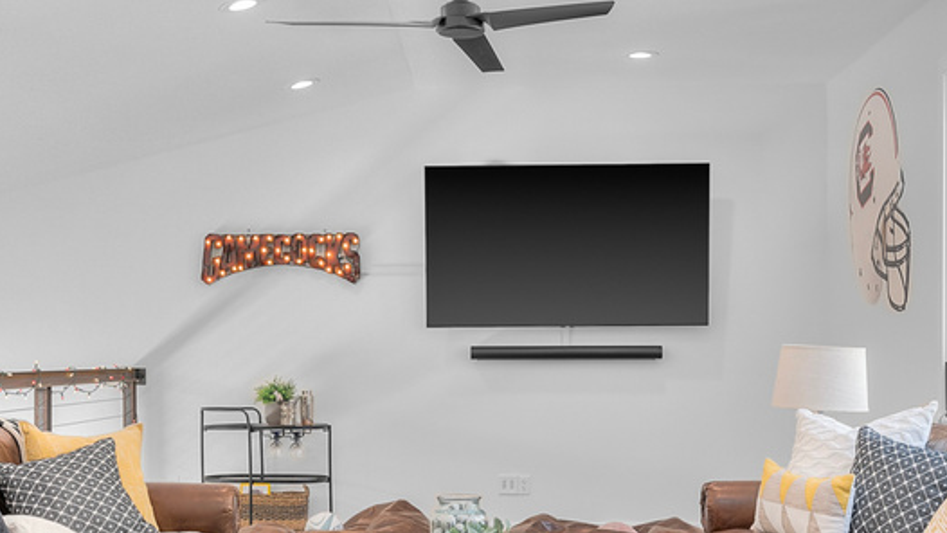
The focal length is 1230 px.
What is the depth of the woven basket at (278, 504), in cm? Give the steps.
Endpoints: (238, 505), (308, 506)
Physical size ≈ 39.2 cm
Size in the image = √((308 - 238)² + (506 - 505)²) = 70 px
Distance = focal length · physical size / size in the image = 1230 · 39.2 / 70 = 688.8 cm
